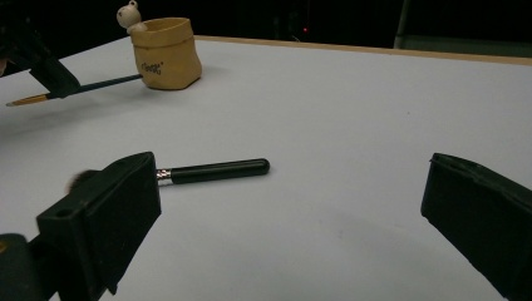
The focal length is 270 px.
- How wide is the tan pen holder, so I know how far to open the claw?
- The real-world width of the tan pen holder is close to 0.077 meters.
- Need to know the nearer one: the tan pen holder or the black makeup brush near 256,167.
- Of the black makeup brush near 256,167 and the tan pen holder, the one nearer the lens is the black makeup brush.
